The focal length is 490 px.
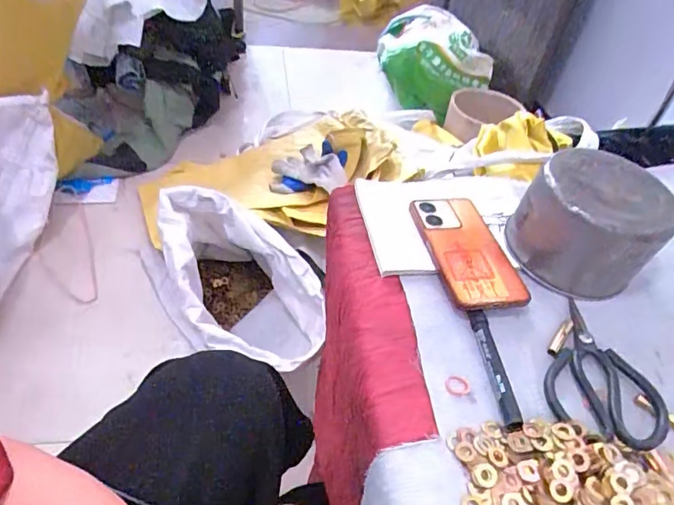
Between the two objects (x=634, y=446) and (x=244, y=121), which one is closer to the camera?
(x=634, y=446)

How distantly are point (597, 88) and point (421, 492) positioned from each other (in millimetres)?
1312

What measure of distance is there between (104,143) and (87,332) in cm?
41.7

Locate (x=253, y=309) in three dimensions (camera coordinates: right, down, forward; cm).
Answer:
(-15.7, 10.8, 91.1)

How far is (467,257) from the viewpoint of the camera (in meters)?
0.498

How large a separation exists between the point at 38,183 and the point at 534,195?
864 mm

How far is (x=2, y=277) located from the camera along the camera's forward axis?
2.782ft

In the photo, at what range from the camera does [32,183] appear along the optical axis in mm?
895

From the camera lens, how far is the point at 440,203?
1.831ft

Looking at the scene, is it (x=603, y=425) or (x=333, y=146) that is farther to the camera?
(x=333, y=146)

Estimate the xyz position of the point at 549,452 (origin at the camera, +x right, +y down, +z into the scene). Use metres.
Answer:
(0.163, 0.154, 0.375)

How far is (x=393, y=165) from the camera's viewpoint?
3.462ft

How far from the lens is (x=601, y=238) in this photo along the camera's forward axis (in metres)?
0.449

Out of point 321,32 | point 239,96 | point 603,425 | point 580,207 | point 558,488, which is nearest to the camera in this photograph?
point 558,488

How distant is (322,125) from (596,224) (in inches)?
32.39

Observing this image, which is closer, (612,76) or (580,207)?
(580,207)

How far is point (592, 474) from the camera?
0.361 metres

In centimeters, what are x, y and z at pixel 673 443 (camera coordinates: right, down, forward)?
(27.6, 15.7, 40.5)

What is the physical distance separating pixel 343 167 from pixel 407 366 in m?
0.626

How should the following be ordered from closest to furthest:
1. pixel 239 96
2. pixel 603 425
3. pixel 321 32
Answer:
1. pixel 603 425
2. pixel 239 96
3. pixel 321 32

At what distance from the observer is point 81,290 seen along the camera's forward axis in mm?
925

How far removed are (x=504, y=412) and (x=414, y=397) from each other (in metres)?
0.073

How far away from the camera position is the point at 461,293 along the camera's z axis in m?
0.466
